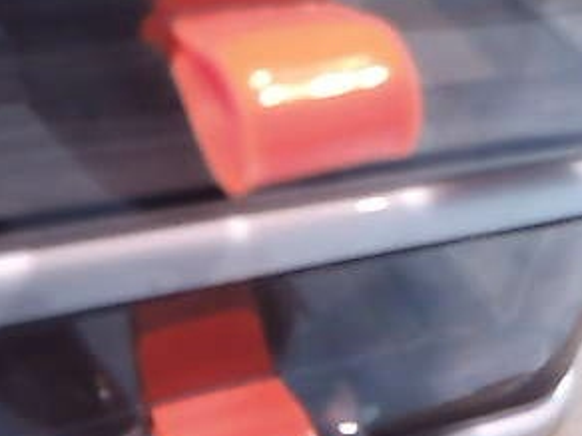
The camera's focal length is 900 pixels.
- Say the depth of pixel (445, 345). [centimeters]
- about 11.5 centimeters
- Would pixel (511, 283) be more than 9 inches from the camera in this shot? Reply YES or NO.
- NO
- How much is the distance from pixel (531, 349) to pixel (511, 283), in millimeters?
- about 15 millimeters
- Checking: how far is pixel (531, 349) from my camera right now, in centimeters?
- about 12.2 centimeters
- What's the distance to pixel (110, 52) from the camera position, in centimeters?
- about 7.8 centimeters
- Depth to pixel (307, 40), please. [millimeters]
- about 77 millimeters
